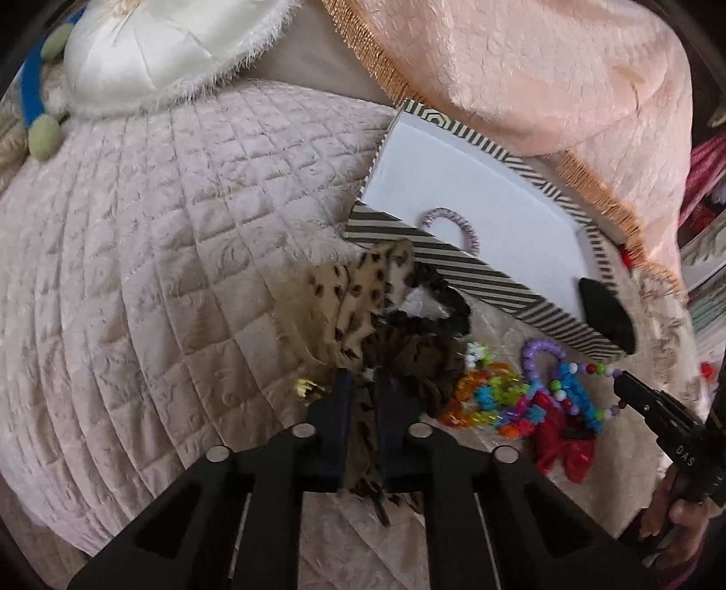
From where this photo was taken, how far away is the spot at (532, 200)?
About 31.7 centimeters.
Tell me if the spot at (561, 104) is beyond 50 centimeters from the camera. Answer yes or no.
No
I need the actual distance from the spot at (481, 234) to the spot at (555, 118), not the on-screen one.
Best guess: 26.2 centimeters.
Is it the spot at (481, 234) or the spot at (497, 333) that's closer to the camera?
The spot at (497, 333), by the look of it.
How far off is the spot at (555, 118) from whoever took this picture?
It's 26.2 centimeters away.
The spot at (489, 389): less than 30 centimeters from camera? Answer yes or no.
Yes
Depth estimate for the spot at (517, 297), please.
Roughly 18.4 centimeters.
